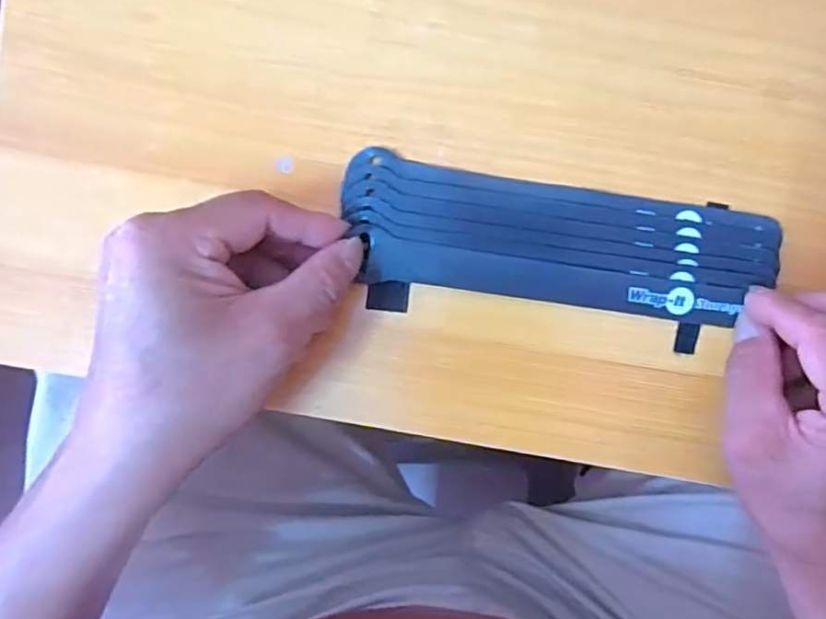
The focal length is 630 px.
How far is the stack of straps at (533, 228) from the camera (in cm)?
29.0
